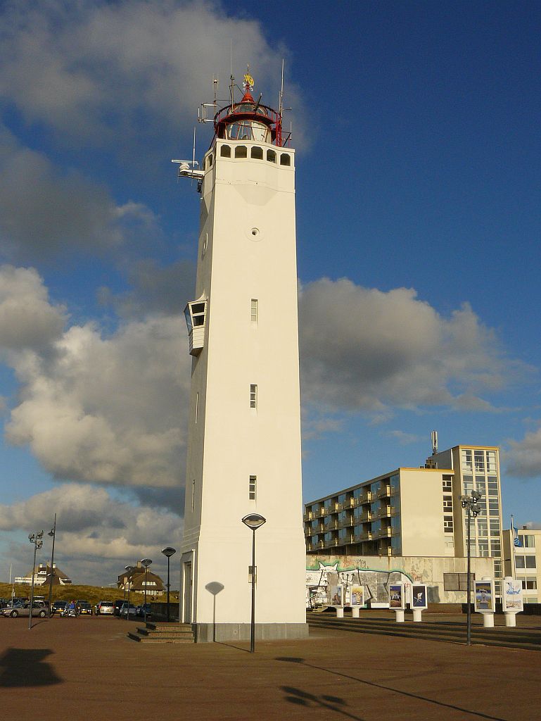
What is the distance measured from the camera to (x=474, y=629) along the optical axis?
3503 cm

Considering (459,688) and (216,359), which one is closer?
(459,688)

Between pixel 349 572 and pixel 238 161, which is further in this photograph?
pixel 349 572

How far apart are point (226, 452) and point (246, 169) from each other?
15.0 m

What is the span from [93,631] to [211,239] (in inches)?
1007

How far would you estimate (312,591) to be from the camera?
6681 cm

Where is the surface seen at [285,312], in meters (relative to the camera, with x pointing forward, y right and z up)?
(38.78, 0.79, 2.43)

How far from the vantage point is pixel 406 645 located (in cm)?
3088

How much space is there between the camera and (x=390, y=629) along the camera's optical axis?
39.4m

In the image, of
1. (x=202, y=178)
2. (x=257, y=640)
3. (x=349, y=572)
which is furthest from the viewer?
(x=349, y=572)

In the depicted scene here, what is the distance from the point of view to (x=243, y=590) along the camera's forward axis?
115 ft

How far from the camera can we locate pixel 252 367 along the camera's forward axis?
37.6 m

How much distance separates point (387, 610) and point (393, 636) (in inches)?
1271

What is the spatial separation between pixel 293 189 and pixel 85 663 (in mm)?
26147

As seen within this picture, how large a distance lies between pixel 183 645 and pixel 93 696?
16648 millimetres

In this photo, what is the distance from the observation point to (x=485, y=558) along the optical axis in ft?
248

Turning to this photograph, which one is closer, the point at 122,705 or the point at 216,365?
the point at 122,705

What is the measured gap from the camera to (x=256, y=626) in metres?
34.8

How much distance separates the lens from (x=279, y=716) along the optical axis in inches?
555

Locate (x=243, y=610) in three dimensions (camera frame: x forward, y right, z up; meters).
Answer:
(34.88, -1.26, -11.53)

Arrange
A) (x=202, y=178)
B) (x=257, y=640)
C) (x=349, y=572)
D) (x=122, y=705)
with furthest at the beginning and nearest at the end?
(x=349, y=572) > (x=202, y=178) > (x=257, y=640) > (x=122, y=705)

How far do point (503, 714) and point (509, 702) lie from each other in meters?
1.67

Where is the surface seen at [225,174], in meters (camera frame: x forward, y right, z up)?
(39.75, -2.37, 9.78)
